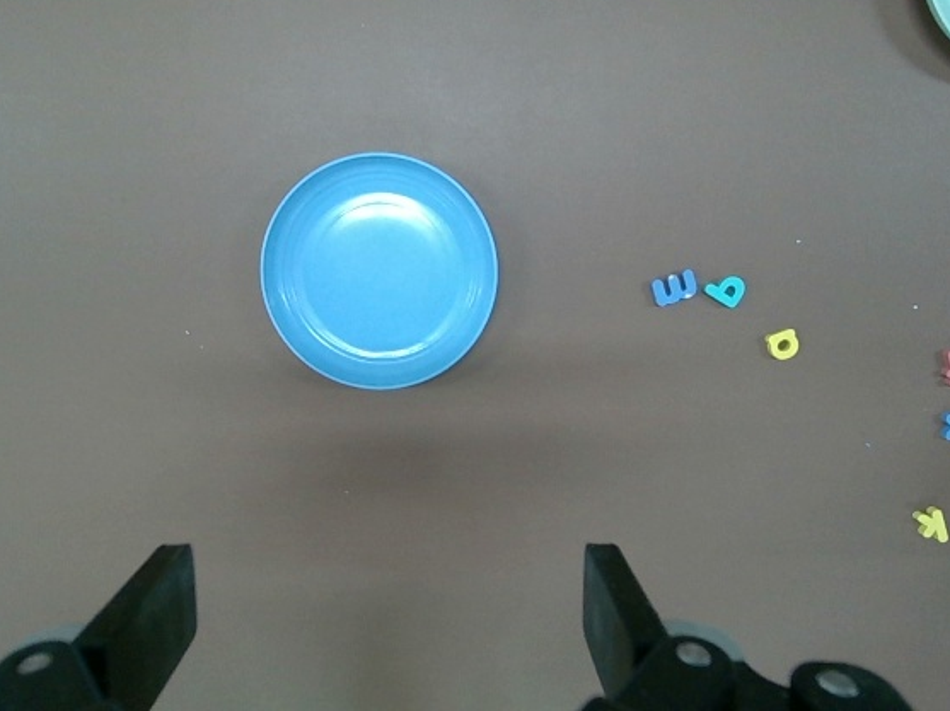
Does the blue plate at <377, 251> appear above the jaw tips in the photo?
yes
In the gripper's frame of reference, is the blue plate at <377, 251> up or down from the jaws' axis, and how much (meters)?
up by 0.076 meters
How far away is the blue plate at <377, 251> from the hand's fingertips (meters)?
0.415 meters
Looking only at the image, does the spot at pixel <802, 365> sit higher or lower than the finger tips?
higher
